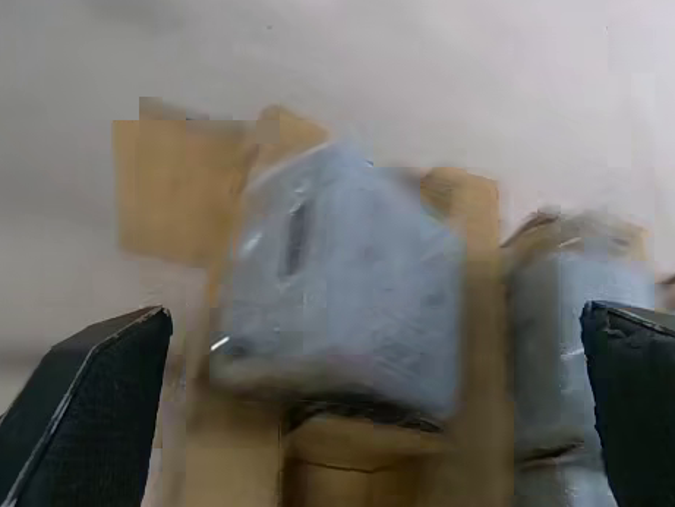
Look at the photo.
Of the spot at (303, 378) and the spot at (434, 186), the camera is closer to the spot at (303, 378).
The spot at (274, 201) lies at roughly 11.0 cm from the camera.
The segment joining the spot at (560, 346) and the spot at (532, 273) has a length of 2.1 cm.
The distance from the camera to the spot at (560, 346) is 11.9 cm.
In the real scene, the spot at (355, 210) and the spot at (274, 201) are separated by 1.5 cm, point to point.
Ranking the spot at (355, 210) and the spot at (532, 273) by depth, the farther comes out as the spot at (532, 273).
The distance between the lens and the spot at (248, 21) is 19.6 cm.
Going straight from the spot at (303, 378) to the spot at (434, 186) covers 6.3 cm.
